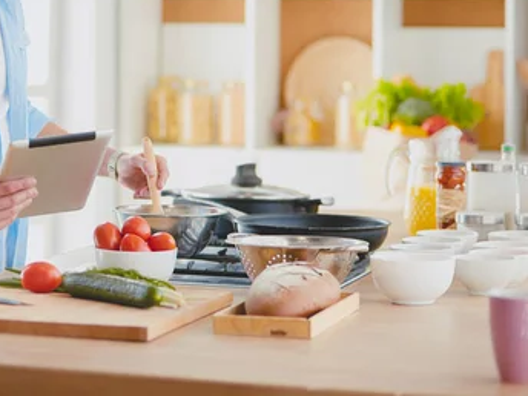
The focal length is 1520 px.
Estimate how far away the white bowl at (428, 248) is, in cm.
290.6
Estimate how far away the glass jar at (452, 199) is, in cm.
367.6
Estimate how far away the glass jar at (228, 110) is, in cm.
602.3
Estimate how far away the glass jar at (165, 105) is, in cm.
609.8
